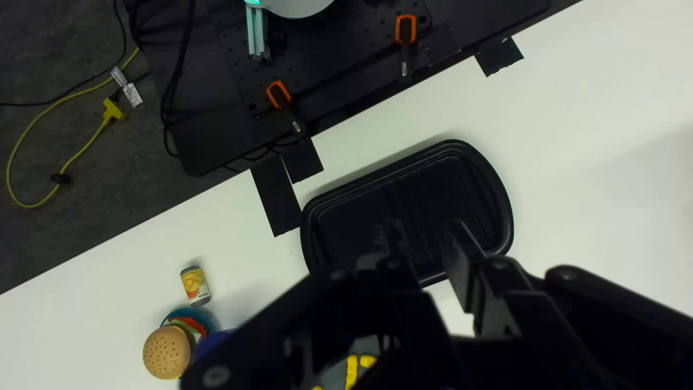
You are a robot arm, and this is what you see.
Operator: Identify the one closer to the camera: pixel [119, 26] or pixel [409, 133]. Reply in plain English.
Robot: It looks like pixel [409, 133] is nearer.
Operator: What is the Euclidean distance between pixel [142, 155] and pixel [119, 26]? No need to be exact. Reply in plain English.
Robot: About 59 cm.
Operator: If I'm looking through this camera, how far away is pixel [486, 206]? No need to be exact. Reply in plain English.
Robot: That's 48 cm.
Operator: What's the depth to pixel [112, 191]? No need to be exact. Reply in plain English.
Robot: About 167 cm.
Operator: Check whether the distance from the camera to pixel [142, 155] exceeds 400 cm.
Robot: no
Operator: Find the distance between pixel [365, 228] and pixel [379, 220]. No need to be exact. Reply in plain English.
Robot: About 2 cm.
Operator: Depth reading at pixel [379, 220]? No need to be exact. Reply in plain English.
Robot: 52 cm or so.
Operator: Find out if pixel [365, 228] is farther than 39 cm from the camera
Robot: yes
